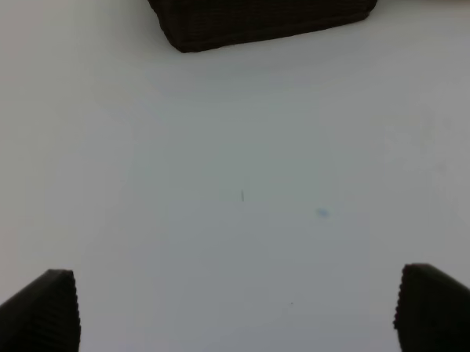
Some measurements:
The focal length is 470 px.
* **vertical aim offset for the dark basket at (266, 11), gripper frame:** 2.8 cm up
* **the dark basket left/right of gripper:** right
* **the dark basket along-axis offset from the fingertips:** 43.7 cm
